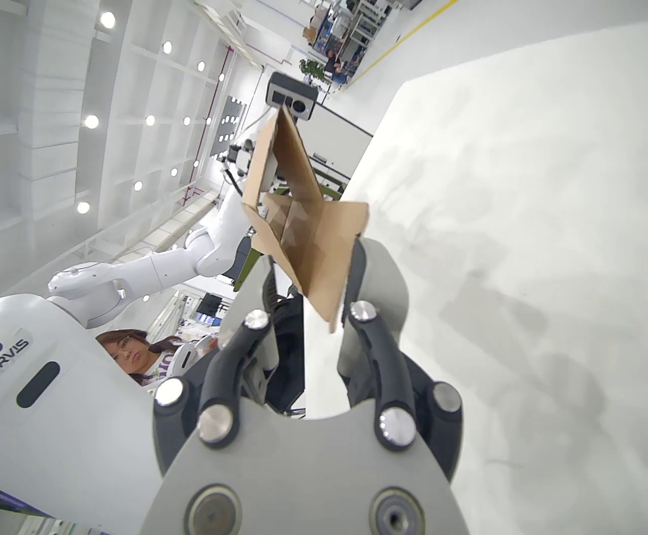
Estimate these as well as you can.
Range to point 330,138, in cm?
150.7 centimetres from the camera.
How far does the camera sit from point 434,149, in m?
It's roughly 0.362 metres from the lens.
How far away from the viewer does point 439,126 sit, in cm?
Somewhere near 37.0 centimetres.
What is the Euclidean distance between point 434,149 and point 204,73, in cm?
roughly 685.4 centimetres
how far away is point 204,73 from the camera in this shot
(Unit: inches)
It's 207.3 inches away.
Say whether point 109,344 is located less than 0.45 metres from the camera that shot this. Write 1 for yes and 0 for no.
0
